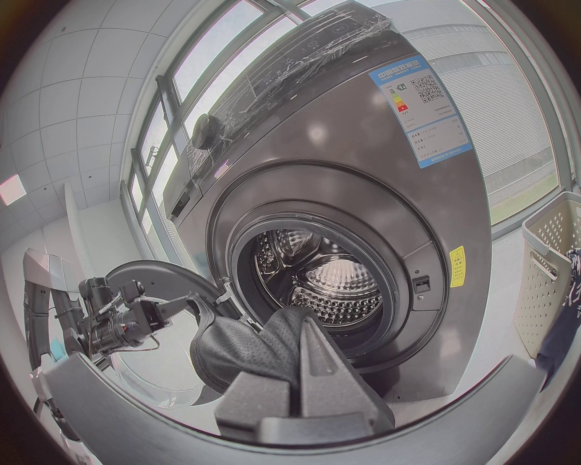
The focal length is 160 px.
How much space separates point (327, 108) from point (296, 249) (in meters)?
0.503

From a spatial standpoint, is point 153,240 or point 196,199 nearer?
point 196,199

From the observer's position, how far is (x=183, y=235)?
37.0 centimetres

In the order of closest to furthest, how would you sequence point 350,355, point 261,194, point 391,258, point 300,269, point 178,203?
point 391,258 < point 261,194 < point 350,355 < point 178,203 < point 300,269

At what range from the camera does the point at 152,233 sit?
2.309 m

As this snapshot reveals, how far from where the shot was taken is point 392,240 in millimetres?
164

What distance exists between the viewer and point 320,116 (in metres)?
0.142

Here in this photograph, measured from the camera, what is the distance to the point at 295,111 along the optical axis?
0.491ft

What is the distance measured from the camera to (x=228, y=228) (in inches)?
11.20

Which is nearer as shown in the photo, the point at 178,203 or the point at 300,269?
the point at 178,203

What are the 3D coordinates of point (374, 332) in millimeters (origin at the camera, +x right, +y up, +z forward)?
(150, -181, 232)

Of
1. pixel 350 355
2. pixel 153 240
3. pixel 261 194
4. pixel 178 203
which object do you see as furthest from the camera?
pixel 153 240

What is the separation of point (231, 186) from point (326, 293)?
496mm

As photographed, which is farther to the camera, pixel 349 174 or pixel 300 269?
pixel 300 269

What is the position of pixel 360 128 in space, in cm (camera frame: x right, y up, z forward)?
(6.9, 10.3, 13.1)

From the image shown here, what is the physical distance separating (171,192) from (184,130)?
5.223ft

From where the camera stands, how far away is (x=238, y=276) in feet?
1.057

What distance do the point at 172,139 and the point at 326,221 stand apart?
1.846 meters

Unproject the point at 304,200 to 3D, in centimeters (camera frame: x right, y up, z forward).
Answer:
(1.7, 4.0, 20.0)

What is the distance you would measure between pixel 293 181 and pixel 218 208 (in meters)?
0.158

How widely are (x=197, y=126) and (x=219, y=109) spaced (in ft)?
0.162

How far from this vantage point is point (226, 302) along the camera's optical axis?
34.6 centimetres

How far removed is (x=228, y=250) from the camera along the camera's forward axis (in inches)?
12.16
